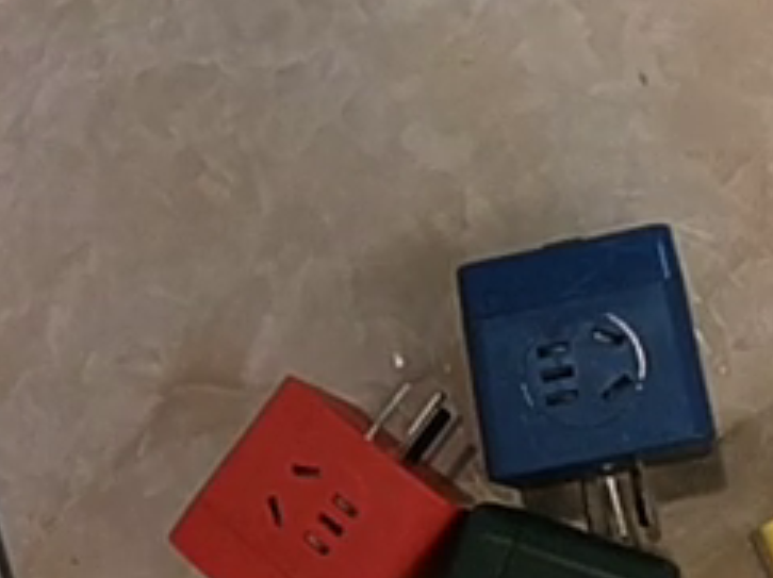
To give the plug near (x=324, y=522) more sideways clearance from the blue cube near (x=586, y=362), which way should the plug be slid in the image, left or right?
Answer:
Left
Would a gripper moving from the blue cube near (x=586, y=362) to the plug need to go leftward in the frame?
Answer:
Yes
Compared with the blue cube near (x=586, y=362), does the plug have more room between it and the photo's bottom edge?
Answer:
No
